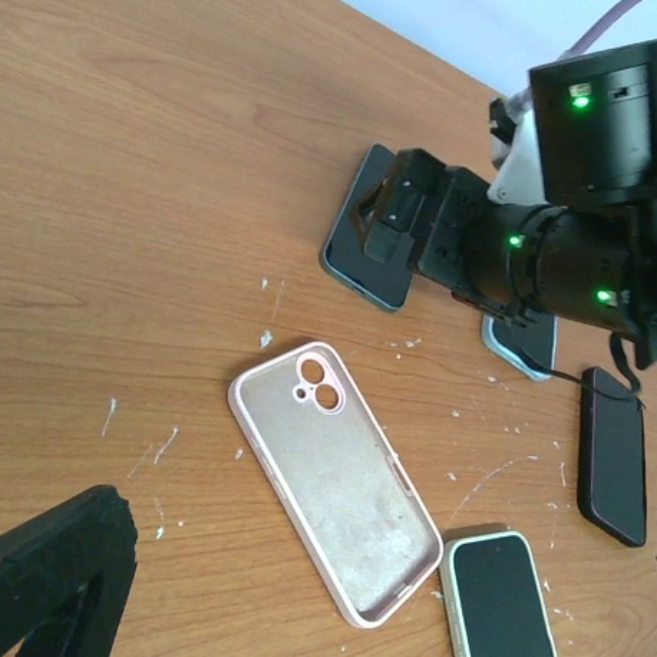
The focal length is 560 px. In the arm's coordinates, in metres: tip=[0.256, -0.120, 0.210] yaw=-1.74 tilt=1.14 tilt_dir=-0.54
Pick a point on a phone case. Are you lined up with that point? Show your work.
Phone case: at (359, 517)
Spot straight below the gripper: (102, 611)
Error right in the picture ≈ 0.124 m
Error up in the picture ≈ 0.055 m
Picture right, in the arm's axes = (cos(yaw), sin(yaw)) = (cos(-1.74), sin(-1.74)) = (-0.168, -0.986)
Picture up, in the arm's axes = (-sin(yaw), cos(yaw)) = (0.986, -0.168)
Move = error right · picture right + error up · picture up = 0.124 · (-0.168, -0.986) + 0.055 · (0.986, -0.168) = (0.033, -0.132) m
Goal = tip + move = (0.256, -0.120) + (0.033, -0.132) = (0.289, -0.252) m
Length of the move = √(0.033² + (-0.132)²) = 0.136 m
Lined up (within 0.02 m)? 0.136 ≥ 0.02, so no
